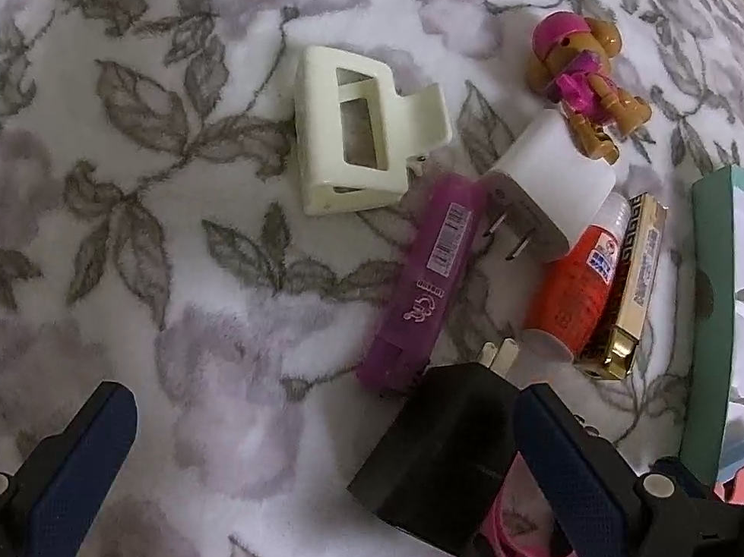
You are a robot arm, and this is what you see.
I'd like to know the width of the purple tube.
19 mm
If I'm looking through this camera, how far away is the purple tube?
148 mm
